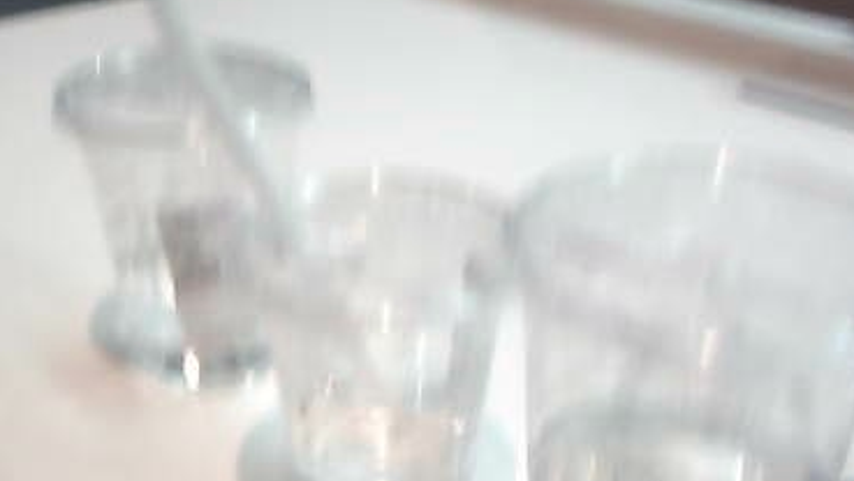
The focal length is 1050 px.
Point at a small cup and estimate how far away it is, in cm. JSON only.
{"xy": [378, 320], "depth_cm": 28.7}
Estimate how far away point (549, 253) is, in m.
0.23
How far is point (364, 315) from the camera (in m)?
0.29
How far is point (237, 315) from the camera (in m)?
0.41
